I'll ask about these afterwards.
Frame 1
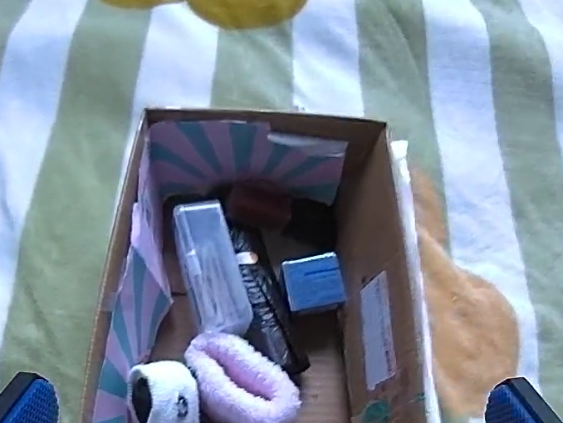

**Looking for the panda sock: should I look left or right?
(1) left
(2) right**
1

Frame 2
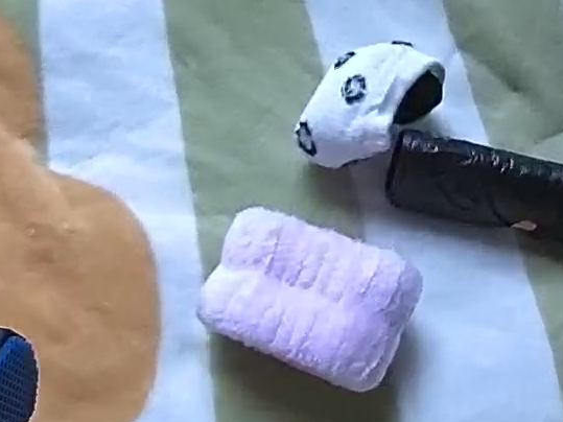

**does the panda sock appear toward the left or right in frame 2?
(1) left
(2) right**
2

